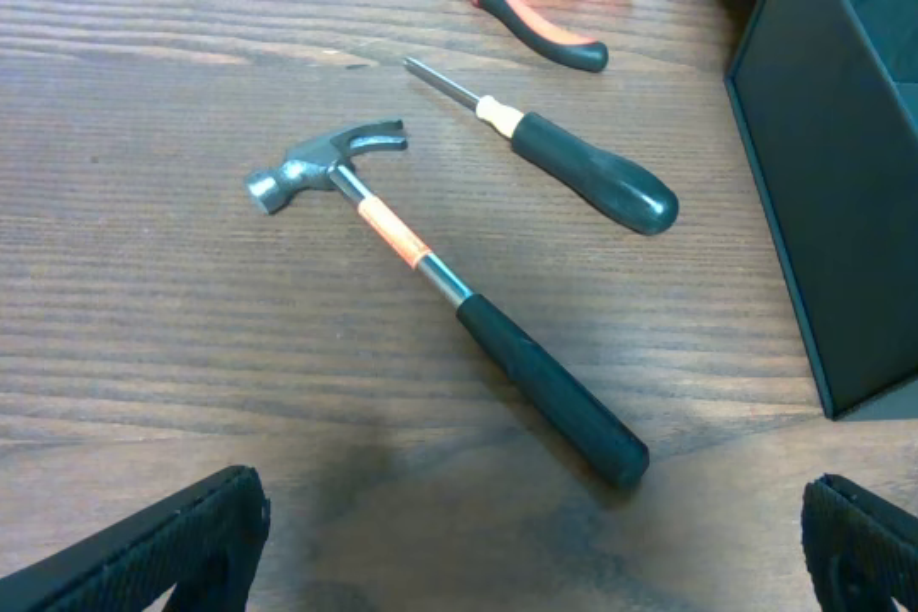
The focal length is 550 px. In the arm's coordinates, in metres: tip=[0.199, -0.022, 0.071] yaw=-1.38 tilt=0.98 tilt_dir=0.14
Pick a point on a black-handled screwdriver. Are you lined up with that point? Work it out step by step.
Black-handled screwdriver: pixel (614, 184)
Spot straight below the gripper: (514, 554)
Error right in the image ≈ 0.036 m
Error up in the image ≈ 0.133 m
Image right, in the arm's axes = (cos(yaw), sin(yaw)) = (cos(-1.38), sin(-1.38)) = (0.190, -0.982)
Image up, in the arm's axes = (-sin(yaw), cos(yaw)) = (0.982, 0.190)
Move = error right * image right + error up * image up = 0.036 * (0.190, -0.982) + 0.133 * (0.982, 0.190) = (0.137, -0.010) m
New position = tip + move = (0.199, -0.022) + (0.137, -0.010) = (0.336, -0.032) m
Distance to move = sqrt(0.137^2 + (-0.010)^2) = 0.137 m
Lined up (within 0.02 m)? 0.137 >= 0.02, so no
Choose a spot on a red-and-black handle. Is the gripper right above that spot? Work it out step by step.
Red-and-black handle: pixel (577, 51)
Spot straight below the gripper: (514, 554)
Error right in the image ≈ 0.023 m
Error up in the image ≈ 0.221 m
Image right, in the arm's axes = (cos(yaw), sin(yaw)) = (cos(-1.38), sin(-1.38)) = (0.190, -0.982)
Image up, in the arm's axes = (-sin(yaw), cos(yaw)) = (0.982, 0.190)
Move = error right * image right + error up * image up = 0.023 * (0.190, -0.982) + 0.221 * (0.982, 0.190) = (0.221, 0.019) m
New position = tip + move = (0.199, -0.022) + (0.221, 0.019) = (0.420, -0.003) m
Distance to move = sqrt(0.221^2 + 0.019^2) = 0.222 m
Lined up (within 0.02 m)? 0.222 >= 0.02, so no
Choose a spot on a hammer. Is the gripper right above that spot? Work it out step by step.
Hammer: pixel (317, 169)
Spot straight below the gripper: (514, 554)
Error right in the image ≈ -0.082 m
Error up in the image ≈ 0.136 m
Image right, in the arm's axes = (cos(yaw), sin(yaw)) = (cos(-1.38), sin(-1.38)) = (0.190, -0.982)
Image up, in the arm's axes = (-sin(yaw), cos(yaw)) = (0.982, 0.190)
Move = error right * image right + error up * image up = -0.082 * (0.190, -0.982) + 0.136 * (0.982, 0.190) = (0.118, 0.106) m
New position = tip + move = (0.199, -0.022) + (0.118, 0.106) = (0.317, 0.084) m
Distance to move = sqrt(0.118^2 + 0.106^2) = 0.159 m
Lined up (within 0.02 m)? 0.159 >= 0.02, so no
